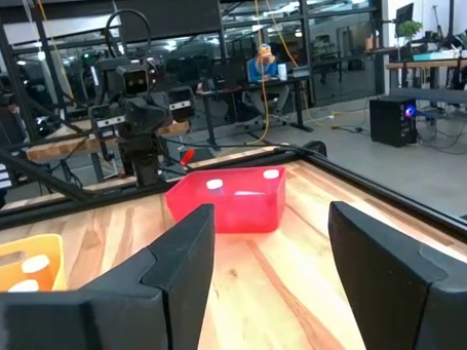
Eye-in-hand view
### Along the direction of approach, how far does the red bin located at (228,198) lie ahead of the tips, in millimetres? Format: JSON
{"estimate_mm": 354}

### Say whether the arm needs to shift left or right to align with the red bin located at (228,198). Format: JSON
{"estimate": "left"}

